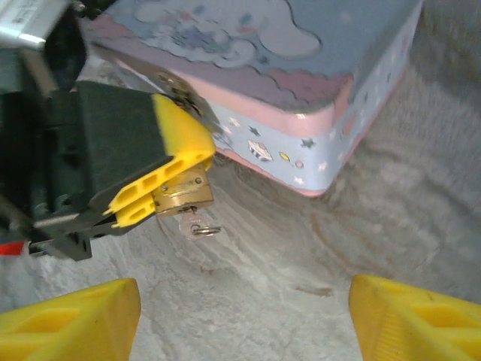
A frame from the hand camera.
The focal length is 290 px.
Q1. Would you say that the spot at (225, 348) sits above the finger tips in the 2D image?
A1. no

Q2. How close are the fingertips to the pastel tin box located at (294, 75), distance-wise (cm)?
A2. 8.9 cm

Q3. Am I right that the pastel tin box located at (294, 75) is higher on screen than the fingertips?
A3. yes

